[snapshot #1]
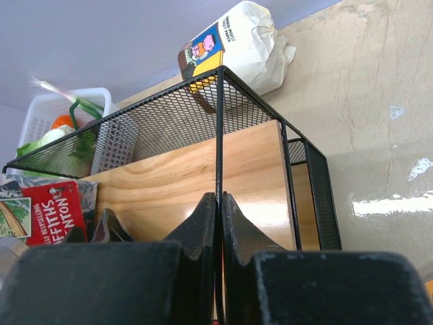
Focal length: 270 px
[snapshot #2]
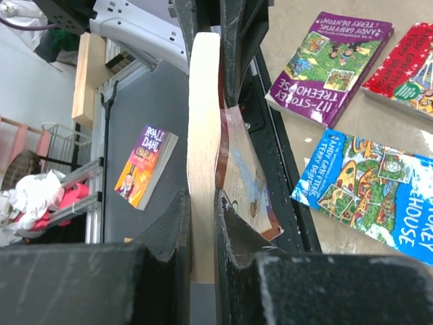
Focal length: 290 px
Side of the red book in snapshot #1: left.
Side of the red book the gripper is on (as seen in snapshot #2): left
